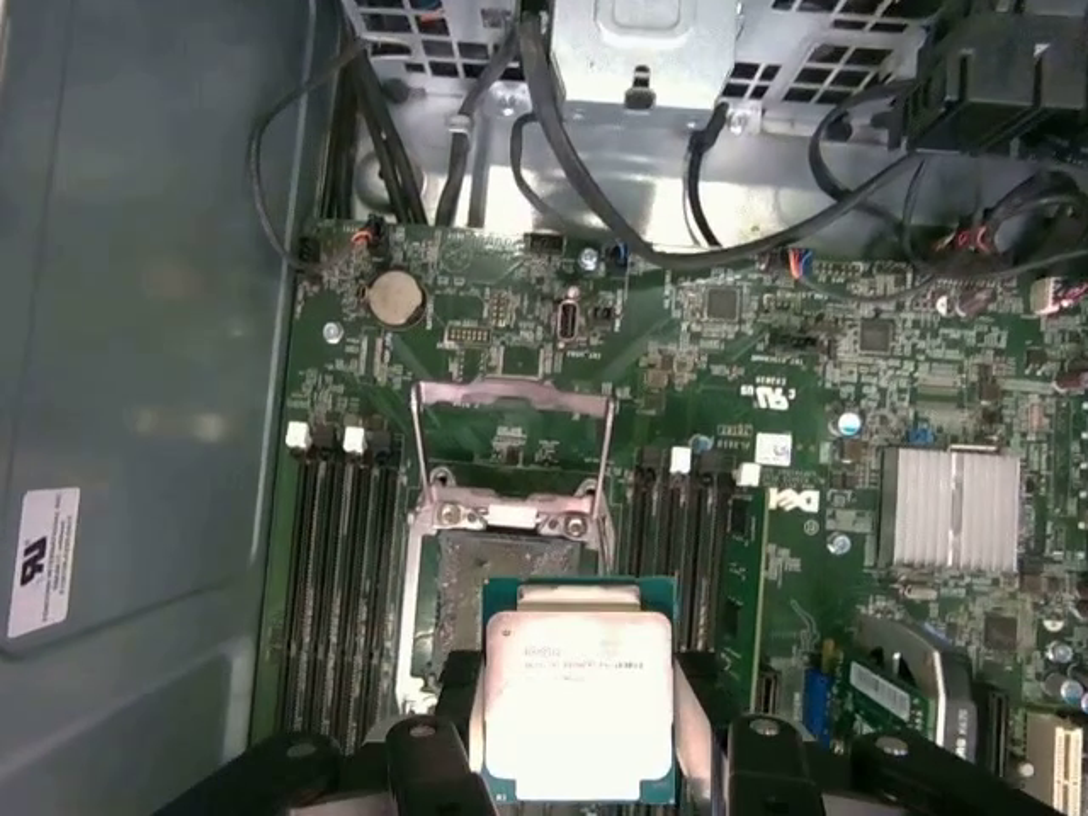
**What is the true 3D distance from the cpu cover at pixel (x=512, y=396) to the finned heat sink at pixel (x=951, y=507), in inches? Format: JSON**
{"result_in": 6.3}

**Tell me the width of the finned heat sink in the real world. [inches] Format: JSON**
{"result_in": 1.8}

